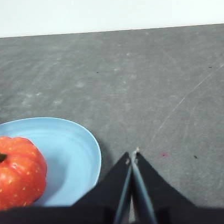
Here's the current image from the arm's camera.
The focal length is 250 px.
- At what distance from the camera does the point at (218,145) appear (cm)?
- 29.3 cm
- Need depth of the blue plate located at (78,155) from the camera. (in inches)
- 12.1 in
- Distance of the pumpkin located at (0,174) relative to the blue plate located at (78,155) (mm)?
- 97 mm
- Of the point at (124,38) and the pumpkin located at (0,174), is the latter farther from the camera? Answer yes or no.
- No
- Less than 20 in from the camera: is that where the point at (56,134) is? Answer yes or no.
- Yes
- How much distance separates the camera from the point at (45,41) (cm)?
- 71.7 cm
